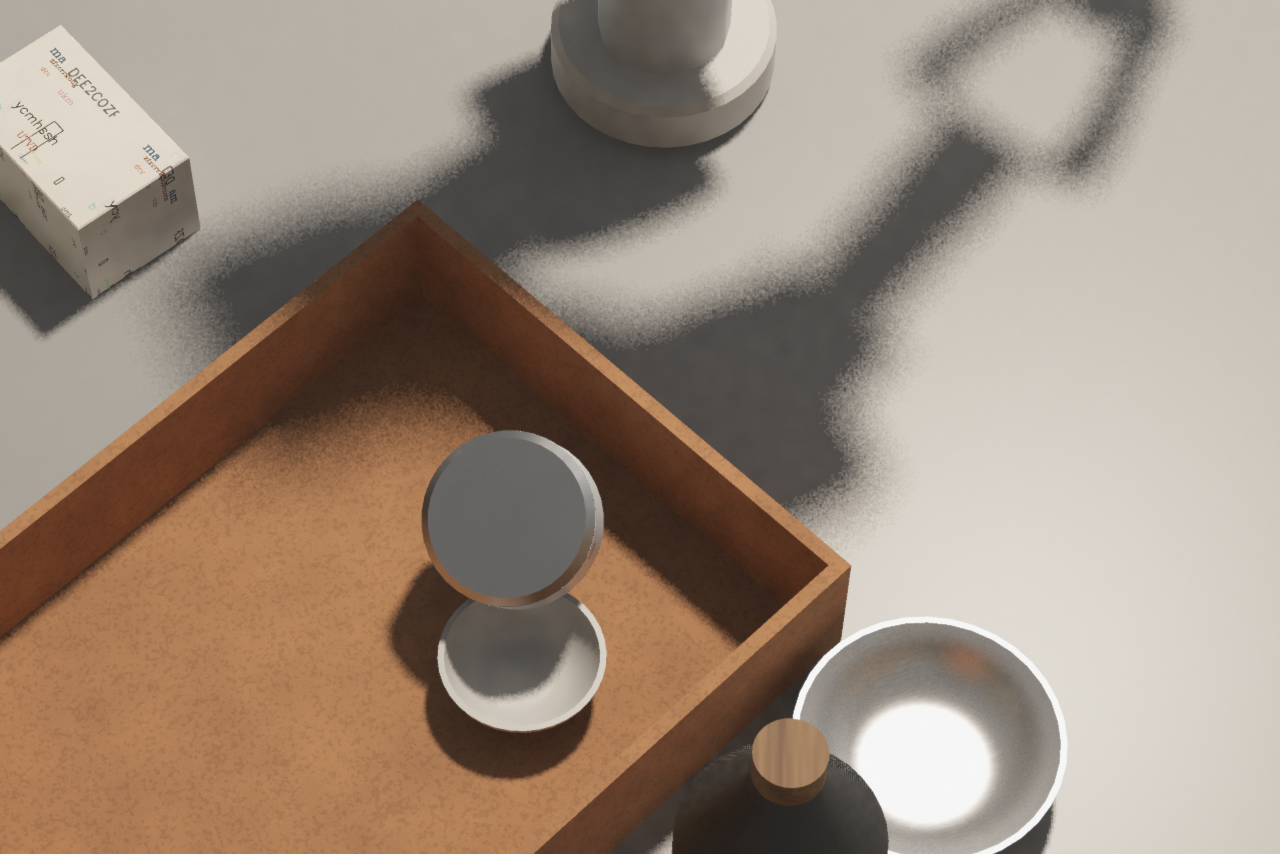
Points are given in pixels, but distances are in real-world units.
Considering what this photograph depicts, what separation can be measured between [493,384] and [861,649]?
246mm

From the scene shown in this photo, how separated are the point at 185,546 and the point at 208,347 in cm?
12.0

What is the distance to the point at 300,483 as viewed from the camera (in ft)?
5.848

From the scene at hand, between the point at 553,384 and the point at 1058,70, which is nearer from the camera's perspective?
the point at 553,384

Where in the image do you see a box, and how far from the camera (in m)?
[88,165], 1.807 m

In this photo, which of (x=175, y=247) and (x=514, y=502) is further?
(x=175, y=247)

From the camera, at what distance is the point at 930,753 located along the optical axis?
1.708m

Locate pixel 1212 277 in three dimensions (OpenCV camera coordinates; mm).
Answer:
(302, -79, 1860)

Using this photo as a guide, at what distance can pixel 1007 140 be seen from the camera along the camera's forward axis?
1.905 meters

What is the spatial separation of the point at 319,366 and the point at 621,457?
0.163 meters

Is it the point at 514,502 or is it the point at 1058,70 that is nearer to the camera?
the point at 514,502

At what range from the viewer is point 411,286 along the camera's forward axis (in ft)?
5.993

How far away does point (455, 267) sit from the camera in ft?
5.863

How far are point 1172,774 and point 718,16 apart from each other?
0.468 metres

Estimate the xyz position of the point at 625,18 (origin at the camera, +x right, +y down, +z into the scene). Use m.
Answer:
(-0.008, -0.215, 1.851)

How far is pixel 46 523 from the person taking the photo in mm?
1696

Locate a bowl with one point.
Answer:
(941,732)

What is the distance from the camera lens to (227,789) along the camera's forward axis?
1.693m

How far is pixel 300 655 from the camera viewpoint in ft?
5.681
